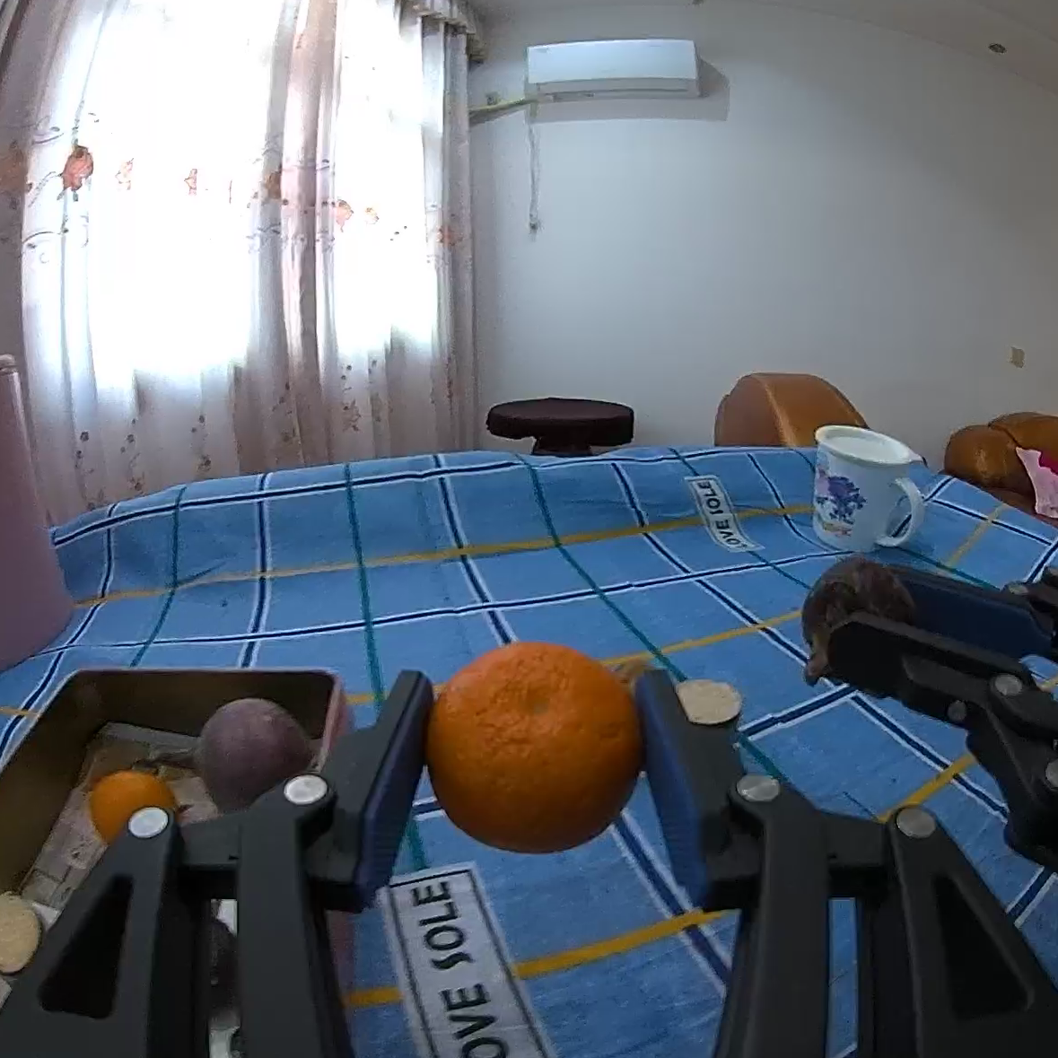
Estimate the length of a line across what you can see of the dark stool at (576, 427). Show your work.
Physical size ≈ 58.1 cm
Edges: (486, 422), (632, 431)
Apparent size = √((632 − 486)² + (431 − 422)²) = 146 px
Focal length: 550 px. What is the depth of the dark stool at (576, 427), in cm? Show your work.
Depth = focal length × physical size / apparent size = 550 × 58.1 / 146 = 218.9 cm
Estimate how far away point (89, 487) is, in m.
0.792
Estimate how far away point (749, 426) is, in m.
1.549
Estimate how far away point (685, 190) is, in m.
2.058
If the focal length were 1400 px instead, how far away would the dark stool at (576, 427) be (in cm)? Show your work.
Depth = focal length × physical size / apparent size = 1400 × 58.1 / 146 = 557.1 cm
